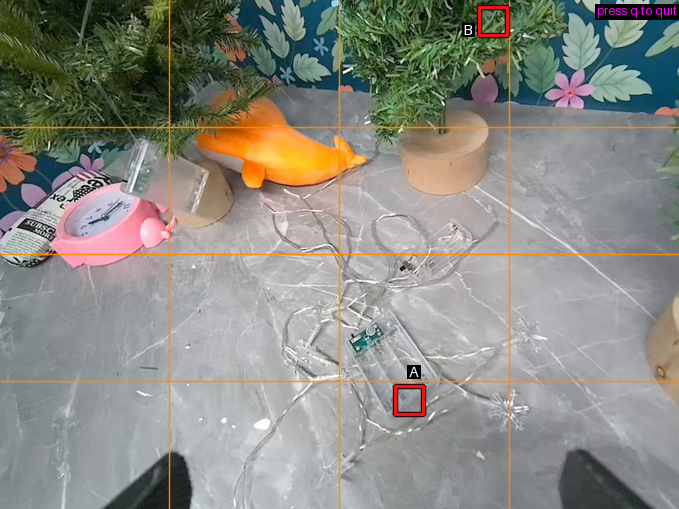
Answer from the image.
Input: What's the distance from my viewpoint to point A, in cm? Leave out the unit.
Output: 30.8
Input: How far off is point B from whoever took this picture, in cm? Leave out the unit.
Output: 30.4
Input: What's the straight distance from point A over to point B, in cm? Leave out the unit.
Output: 30.0
